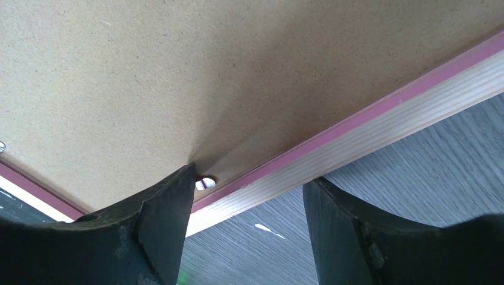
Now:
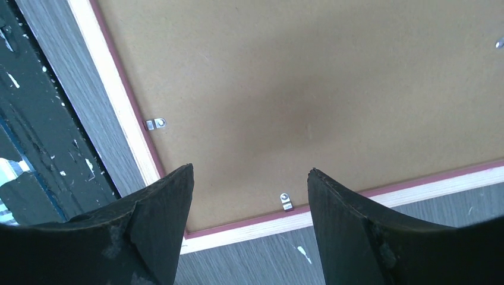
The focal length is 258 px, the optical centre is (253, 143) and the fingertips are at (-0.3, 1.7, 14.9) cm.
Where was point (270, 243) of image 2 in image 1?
[219, 227]
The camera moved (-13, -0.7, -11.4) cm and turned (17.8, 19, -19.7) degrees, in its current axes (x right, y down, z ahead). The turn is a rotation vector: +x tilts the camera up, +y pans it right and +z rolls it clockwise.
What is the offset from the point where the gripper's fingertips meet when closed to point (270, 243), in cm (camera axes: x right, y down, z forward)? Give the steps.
Match in image 1: (219, 227)
Lens distortion: small
With the camera's turn undone = (219, 227) rotated by (-17.8, -19, 19.7) degrees = (56, 308)
Disparity in x = 56 - 270 = -214 px
Pixels from centre = 56 - 253 = -197 px
Depth = (focal length * move right - pixels from centre * move ahead) / disparity = (258 * (-13) - (-197) * (-11.4)) / (-214) = (-3354 - 2245.8) / (-214) = -5599.8 / (-214) = 26.2 cm
Right of the camera = (x - centre x) * depth / focal length = (270 - 253) * 26.2 / 258 = 1.7 cm
Down from the camera = (y - centre y) * depth / focal length = (243 - 143) * 26.2 / 258 = 10.2 cm
From the fingertips = (right, down, depth) - fingertips = (1.7, 10.2, 26.2) - (-0.3, 1.7, 14.9) = (2.0, 8.5, 11.3) cm
If I closed now, would that point be between the fingertips? no
